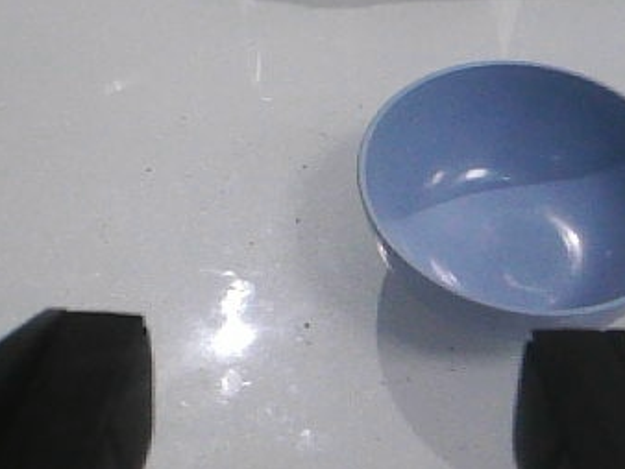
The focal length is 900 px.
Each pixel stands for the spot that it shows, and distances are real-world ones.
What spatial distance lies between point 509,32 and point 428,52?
0.05 meters

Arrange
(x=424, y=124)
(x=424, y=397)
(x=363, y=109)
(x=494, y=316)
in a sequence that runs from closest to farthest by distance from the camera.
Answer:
1. (x=494, y=316)
2. (x=424, y=397)
3. (x=424, y=124)
4. (x=363, y=109)

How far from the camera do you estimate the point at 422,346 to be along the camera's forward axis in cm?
37.8

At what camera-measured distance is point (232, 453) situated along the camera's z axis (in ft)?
1.15

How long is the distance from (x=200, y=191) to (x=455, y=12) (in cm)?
18.8

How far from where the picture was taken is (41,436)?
0.09 metres

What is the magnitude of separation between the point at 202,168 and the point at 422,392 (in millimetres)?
154

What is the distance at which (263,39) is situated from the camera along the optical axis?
49.4 cm

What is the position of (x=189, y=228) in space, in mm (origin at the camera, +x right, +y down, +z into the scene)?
(-56, -3, 416)

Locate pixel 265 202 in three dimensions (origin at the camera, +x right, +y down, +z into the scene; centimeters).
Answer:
(-2.2, -1.5, 42.5)

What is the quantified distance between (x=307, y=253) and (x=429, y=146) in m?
0.07

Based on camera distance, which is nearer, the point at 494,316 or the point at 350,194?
the point at 494,316

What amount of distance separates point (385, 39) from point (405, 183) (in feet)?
0.40

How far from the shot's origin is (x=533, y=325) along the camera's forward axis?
329 millimetres

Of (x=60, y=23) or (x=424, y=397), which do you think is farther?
(x=60, y=23)

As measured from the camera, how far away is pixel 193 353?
1.238 ft

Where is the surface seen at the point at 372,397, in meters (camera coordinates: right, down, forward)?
(0.024, 0.064, 0.363)

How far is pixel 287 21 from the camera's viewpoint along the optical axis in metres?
0.50

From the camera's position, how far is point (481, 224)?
16.20 inches

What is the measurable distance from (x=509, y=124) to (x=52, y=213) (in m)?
0.21

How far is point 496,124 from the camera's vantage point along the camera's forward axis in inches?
16.31

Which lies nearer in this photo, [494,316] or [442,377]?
[494,316]

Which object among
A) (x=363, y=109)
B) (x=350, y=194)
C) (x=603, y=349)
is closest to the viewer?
(x=603, y=349)
